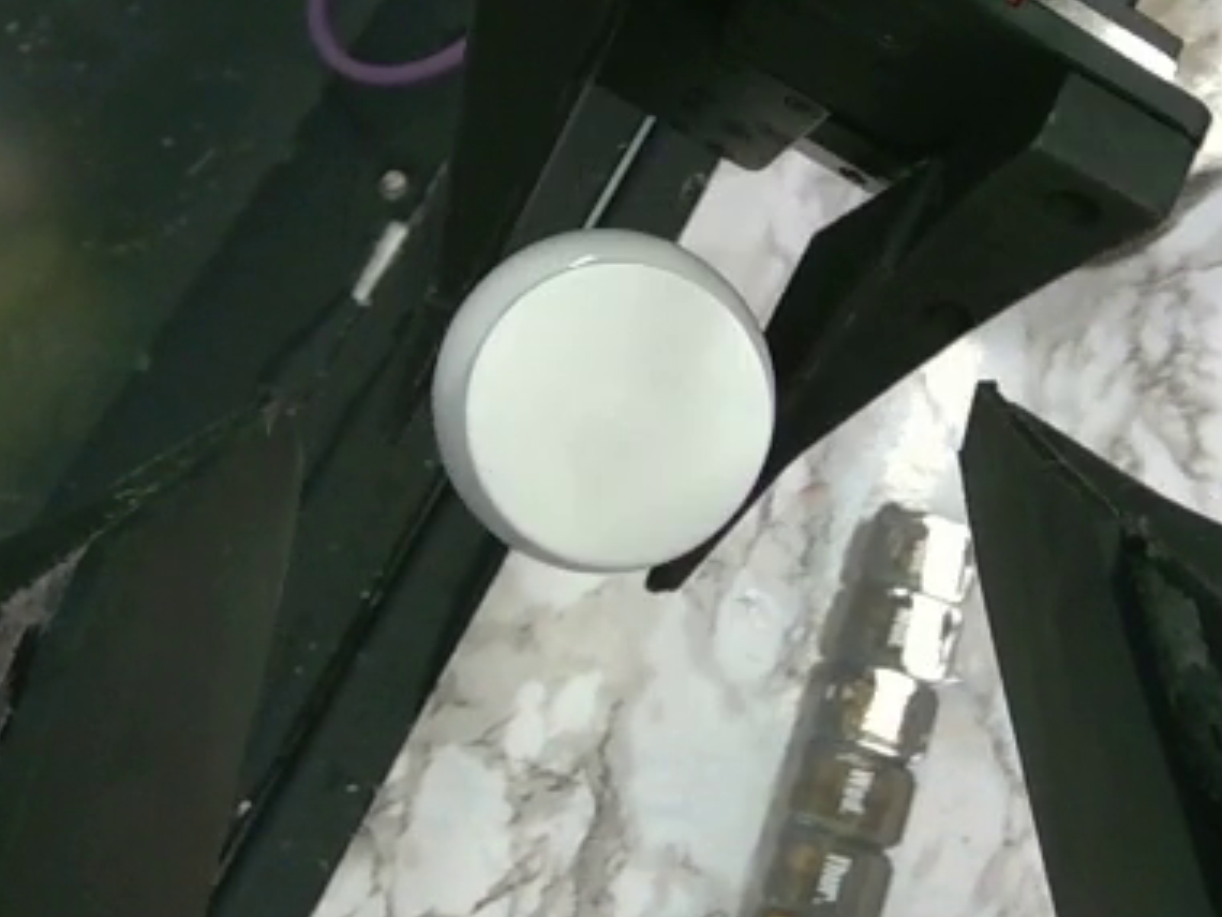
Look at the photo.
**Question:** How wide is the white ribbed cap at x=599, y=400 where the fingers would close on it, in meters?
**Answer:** I'd put it at 0.043 m.

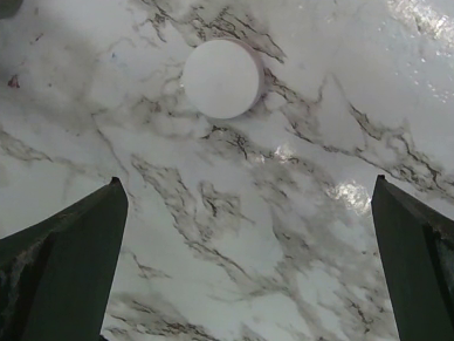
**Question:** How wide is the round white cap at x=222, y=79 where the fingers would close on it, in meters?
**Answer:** I'd put it at 0.040 m.

